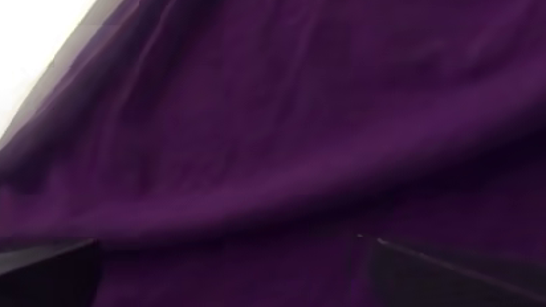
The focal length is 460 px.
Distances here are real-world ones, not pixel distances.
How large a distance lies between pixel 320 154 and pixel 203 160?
7.6 centimetres

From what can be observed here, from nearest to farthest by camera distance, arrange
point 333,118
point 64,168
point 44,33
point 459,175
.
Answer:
point 459,175, point 333,118, point 64,168, point 44,33

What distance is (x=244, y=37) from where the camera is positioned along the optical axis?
12.43 inches

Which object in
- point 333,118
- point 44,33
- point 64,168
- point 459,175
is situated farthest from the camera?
point 44,33

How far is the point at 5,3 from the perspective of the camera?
44.2 cm

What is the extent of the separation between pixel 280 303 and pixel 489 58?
17.3 cm

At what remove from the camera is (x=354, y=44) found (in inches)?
10.83

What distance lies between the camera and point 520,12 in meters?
0.23

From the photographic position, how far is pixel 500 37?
0.23 m

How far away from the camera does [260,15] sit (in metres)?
0.32

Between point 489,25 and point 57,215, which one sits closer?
point 489,25

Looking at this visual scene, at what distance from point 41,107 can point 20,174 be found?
63mm

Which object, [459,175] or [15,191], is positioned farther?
[15,191]

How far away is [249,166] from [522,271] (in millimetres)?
209

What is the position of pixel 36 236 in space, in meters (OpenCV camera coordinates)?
(-0.170, 0.062, 0.296)

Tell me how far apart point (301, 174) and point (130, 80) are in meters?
0.16

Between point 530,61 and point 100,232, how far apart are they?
0.886ft

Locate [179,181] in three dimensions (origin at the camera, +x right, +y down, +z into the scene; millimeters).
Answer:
(-58, 18, 283)

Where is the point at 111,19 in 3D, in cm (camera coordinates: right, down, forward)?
(-14.9, -12.6, 39.6)

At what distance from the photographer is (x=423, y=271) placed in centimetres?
8.6

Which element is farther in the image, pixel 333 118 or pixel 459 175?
pixel 333 118

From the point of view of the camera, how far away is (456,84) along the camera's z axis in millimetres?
233

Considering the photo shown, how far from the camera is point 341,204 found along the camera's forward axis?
0.754 feet
